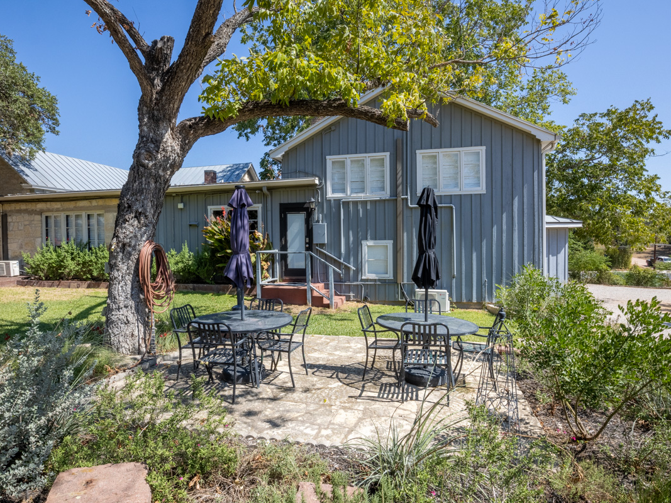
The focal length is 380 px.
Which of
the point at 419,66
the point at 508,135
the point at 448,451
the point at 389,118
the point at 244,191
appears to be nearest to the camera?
the point at 448,451

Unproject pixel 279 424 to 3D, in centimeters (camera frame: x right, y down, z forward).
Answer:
(-52, 162, 355)

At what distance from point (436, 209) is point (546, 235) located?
7.59 meters

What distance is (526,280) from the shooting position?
263 inches

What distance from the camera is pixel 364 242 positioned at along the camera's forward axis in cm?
1120

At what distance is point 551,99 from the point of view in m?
18.5

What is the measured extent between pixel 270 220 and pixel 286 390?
27.4ft

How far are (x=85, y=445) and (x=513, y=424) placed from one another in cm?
345

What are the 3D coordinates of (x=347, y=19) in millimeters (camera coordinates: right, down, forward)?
(250, -4710, 7638)

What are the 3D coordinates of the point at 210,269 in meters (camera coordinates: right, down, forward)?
(-3.94, 0.57, 12.06)

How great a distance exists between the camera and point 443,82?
8343 millimetres

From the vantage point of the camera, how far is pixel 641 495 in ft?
7.19

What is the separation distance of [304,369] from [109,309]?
3.01 m

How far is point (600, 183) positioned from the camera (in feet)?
57.6

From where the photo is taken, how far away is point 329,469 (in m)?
2.76

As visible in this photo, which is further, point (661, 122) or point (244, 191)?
point (661, 122)

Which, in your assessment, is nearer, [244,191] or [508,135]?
[244,191]

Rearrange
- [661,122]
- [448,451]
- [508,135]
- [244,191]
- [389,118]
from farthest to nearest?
[661,122]
[508,135]
[389,118]
[244,191]
[448,451]

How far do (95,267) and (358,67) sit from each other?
11210 mm

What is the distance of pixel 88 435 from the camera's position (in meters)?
3.08

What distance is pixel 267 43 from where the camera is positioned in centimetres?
1281

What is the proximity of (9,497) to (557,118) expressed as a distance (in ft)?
74.1

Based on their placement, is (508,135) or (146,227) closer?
(146,227)
